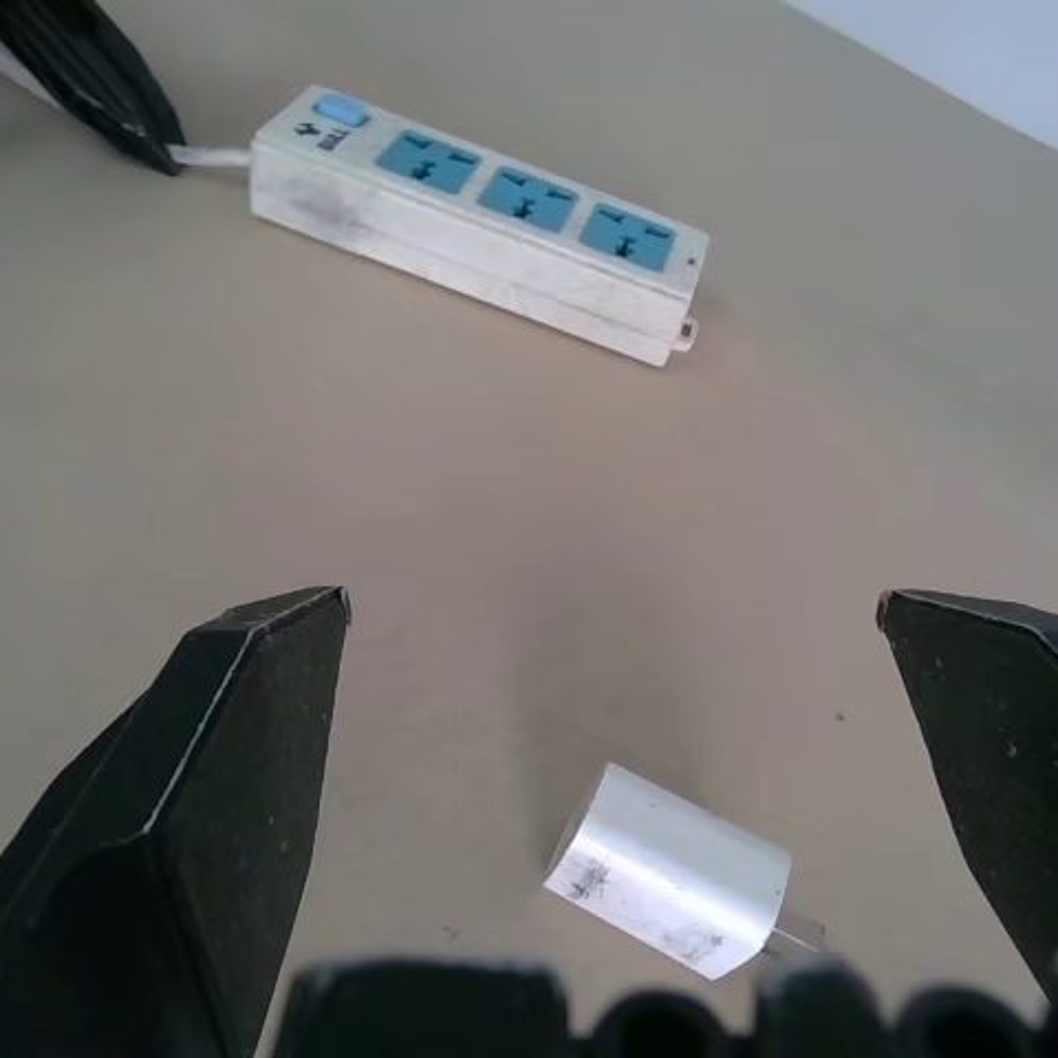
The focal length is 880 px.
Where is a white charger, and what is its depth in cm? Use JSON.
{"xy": [668, 867], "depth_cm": 18.5}
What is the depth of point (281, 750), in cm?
8.0
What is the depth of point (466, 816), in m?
0.21
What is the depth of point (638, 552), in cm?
27.9
